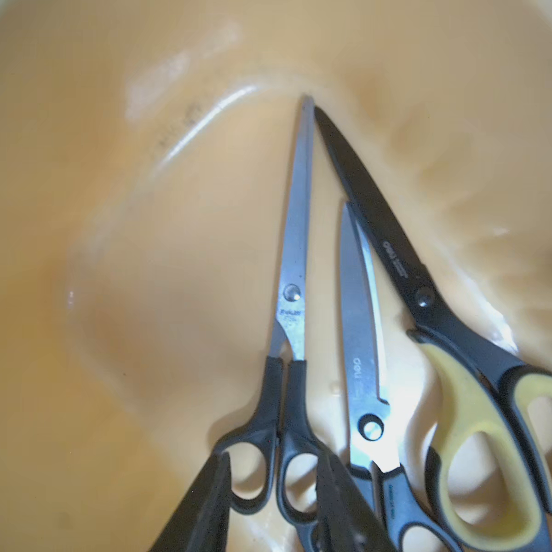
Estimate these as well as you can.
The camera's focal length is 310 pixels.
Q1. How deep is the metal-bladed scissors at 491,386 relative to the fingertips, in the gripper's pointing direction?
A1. 2.9 centimeters

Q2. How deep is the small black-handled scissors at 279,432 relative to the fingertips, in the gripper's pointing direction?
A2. 2.8 centimeters

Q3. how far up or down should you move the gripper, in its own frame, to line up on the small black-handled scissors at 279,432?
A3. 2.4 centimeters down

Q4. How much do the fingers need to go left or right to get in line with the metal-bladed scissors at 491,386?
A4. 8.4 centimeters to the right

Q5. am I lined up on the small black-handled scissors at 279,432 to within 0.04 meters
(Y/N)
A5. Y

